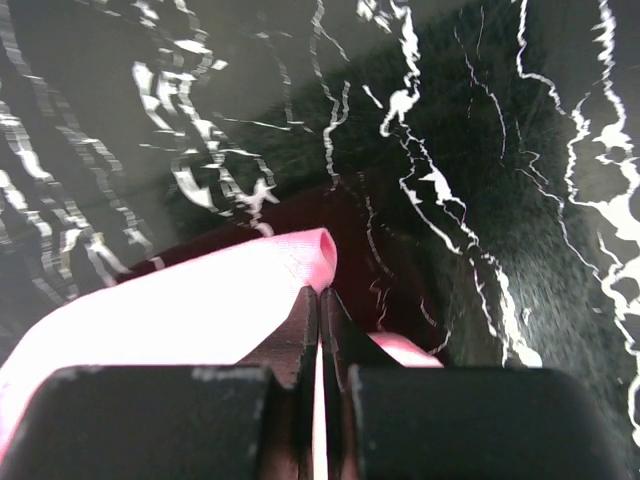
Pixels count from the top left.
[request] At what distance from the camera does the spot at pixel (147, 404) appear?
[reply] About 0.032 meters.
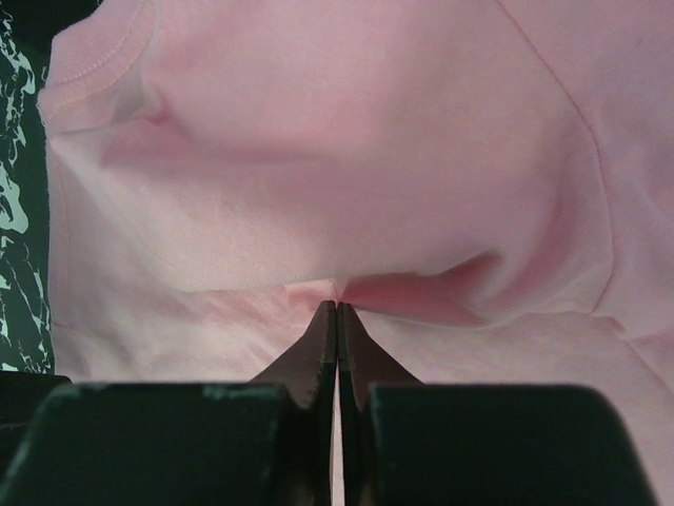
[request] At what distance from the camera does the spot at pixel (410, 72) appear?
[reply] About 0.122 meters.
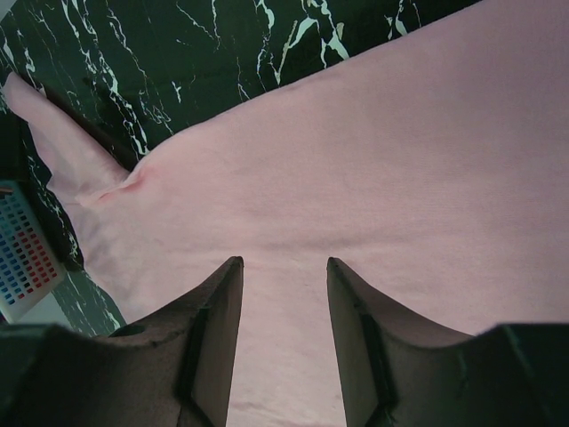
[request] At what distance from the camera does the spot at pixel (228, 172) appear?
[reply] About 0.271 meters.
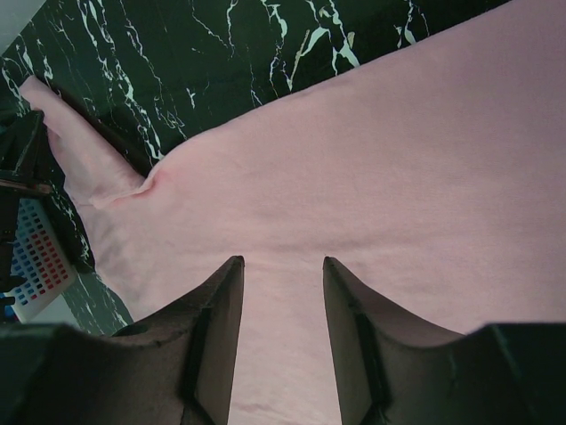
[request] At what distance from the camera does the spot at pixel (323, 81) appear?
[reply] About 0.210 meters.
